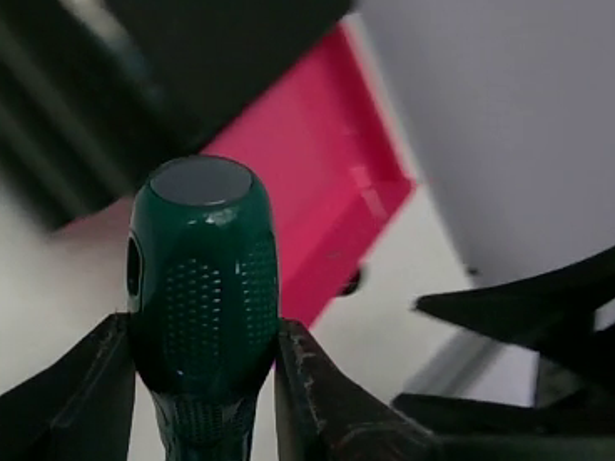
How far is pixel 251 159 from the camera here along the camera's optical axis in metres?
0.39

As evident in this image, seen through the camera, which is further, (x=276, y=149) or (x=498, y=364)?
(x=498, y=364)

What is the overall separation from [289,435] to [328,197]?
0.34 m

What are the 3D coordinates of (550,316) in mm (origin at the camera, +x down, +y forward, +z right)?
(46, 364, 128)

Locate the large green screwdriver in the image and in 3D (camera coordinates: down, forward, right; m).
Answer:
(203, 288), at (0.011, 0.122, -0.020)

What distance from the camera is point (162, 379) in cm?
13.1

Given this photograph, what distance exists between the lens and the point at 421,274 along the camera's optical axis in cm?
66.9

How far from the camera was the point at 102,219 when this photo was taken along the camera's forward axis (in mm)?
454

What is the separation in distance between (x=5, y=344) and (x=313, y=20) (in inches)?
10.69

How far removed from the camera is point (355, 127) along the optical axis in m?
0.45

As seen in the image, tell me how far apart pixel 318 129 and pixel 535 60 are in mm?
295

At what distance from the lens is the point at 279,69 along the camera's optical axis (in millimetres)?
338

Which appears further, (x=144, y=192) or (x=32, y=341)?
(x=32, y=341)

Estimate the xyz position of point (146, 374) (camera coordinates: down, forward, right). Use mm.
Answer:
(30, 134, -34)

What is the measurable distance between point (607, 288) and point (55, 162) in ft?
0.94

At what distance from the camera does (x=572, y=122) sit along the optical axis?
2.105ft

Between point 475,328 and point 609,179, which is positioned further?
point 609,179

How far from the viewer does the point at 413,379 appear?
639 mm
